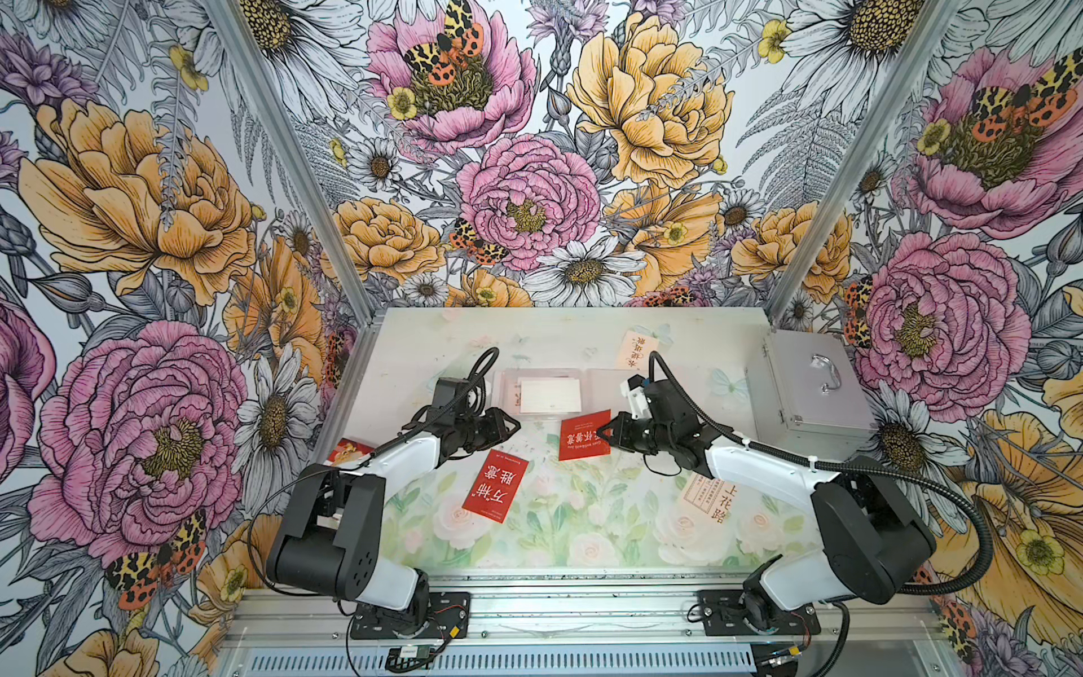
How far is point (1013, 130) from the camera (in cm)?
62.6
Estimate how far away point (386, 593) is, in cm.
57.8
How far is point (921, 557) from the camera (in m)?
0.452
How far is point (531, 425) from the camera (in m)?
1.001
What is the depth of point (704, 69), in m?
0.813
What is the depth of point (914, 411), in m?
0.804
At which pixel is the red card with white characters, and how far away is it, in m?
(493, 492), 0.899 m
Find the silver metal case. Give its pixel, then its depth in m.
(820, 377), 0.914 m
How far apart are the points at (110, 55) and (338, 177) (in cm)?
42.8
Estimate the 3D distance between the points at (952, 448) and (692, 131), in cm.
75.5
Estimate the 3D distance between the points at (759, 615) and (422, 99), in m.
1.092
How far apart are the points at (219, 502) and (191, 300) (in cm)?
33.9
